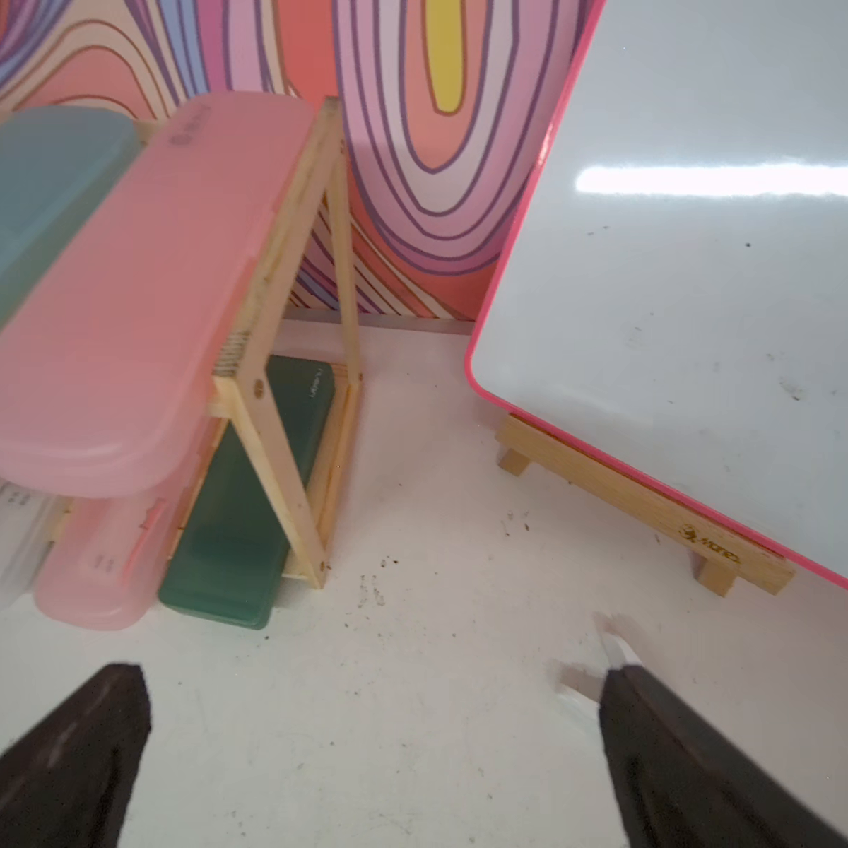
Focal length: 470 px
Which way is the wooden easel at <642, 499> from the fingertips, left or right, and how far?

0.172 meters right

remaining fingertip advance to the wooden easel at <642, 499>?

0.200 meters

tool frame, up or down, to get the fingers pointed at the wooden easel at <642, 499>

down

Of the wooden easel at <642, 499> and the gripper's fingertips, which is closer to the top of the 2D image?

the wooden easel at <642, 499>

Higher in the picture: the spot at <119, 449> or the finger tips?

the spot at <119, 449>

